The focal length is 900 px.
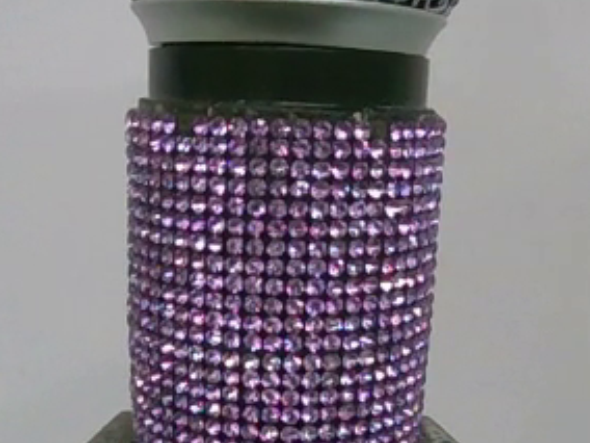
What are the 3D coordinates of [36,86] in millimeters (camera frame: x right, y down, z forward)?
(-204, -104, 717)

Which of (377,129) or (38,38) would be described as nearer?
(377,129)

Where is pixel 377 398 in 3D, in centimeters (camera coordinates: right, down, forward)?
(0.9, 2.0, 10.2)

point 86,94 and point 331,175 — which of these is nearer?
point 331,175

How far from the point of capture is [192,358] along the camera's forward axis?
0.324ft

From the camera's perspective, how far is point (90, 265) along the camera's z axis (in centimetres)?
77.7

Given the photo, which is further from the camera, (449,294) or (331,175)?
(449,294)

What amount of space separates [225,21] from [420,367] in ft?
0.15

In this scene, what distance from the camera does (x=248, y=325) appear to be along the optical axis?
0.315ft

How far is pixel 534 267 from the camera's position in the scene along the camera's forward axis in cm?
65.2

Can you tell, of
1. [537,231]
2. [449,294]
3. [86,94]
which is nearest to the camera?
[537,231]

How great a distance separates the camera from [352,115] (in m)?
0.10

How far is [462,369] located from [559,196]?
0.514ft

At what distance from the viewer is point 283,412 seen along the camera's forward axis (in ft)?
0.32

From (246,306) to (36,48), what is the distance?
2.177 feet

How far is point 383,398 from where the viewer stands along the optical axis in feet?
0.34

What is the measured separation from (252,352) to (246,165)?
0.02m

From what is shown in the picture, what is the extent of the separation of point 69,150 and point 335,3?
0.69 m

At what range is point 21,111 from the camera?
2.332 ft

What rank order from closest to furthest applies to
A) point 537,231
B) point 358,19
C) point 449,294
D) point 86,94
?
point 358,19
point 537,231
point 449,294
point 86,94

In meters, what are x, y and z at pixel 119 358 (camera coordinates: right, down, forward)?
(-0.163, 0.127, 0.814)

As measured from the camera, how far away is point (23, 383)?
0.73 meters

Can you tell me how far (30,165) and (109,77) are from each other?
4.18 inches
